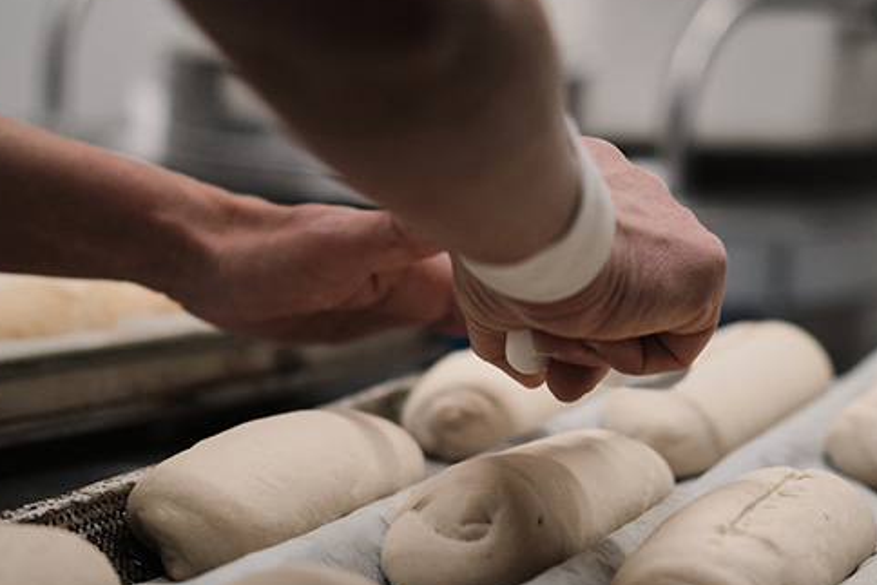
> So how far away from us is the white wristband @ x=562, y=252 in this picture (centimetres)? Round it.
65 cm
